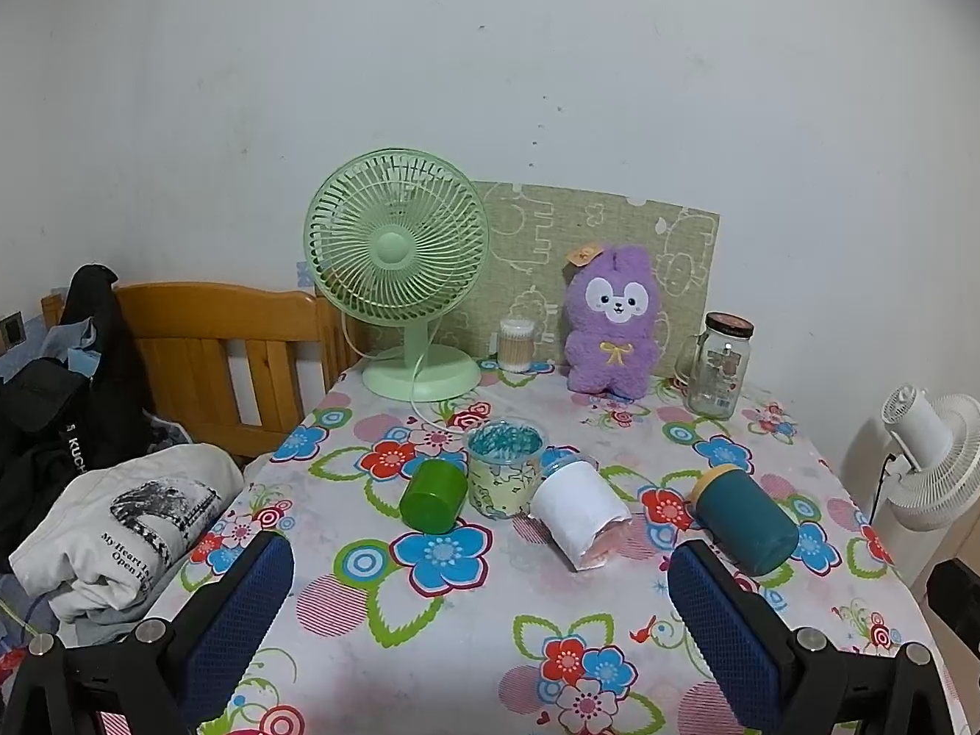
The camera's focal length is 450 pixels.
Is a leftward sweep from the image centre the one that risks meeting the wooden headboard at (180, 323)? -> Yes.
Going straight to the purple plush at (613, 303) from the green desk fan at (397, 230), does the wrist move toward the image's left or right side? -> Right.
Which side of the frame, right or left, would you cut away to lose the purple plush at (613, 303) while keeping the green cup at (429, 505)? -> Right.
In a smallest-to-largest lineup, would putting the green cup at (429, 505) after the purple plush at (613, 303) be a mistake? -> Yes.
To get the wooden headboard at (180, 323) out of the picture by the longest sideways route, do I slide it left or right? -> Right.
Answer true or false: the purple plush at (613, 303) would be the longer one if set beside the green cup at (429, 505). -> True.
